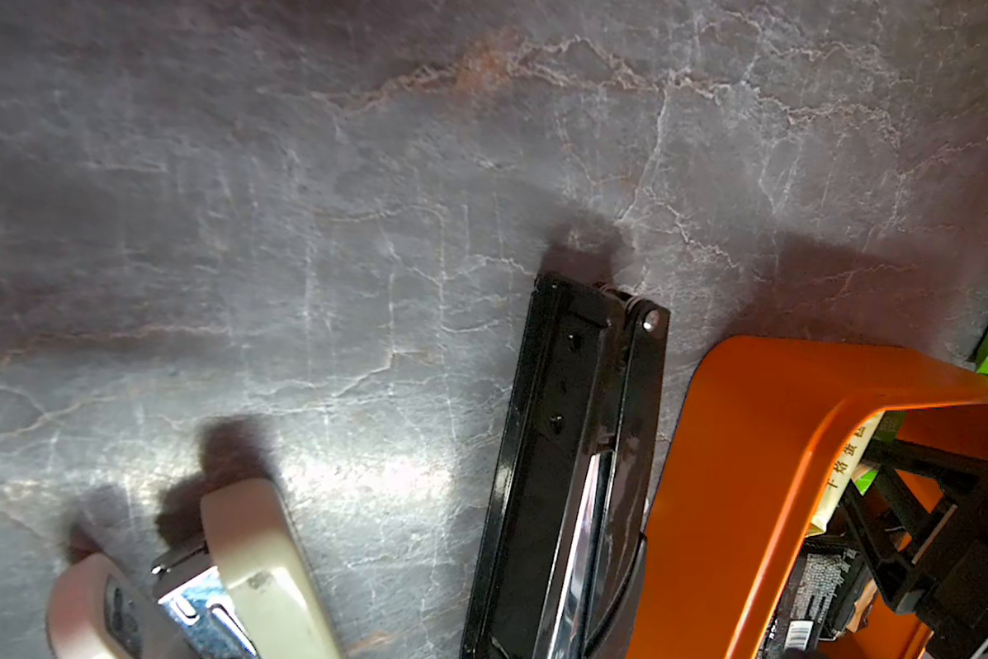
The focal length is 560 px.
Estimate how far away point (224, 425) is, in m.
0.139
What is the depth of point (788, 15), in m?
0.181
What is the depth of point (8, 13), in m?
0.096
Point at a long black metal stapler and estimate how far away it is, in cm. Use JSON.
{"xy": [561, 564], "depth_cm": 17.1}
